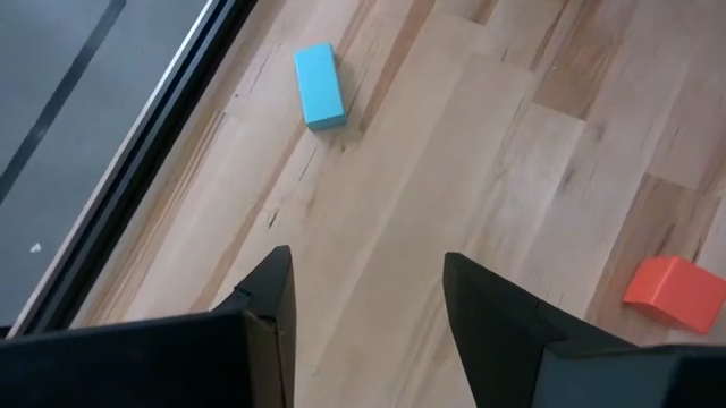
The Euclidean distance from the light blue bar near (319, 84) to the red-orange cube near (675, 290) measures 24.6 centimeters.
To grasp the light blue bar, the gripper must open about 2.9 centimeters.
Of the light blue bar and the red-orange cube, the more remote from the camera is the light blue bar.
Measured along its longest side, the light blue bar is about 6.4 centimeters.
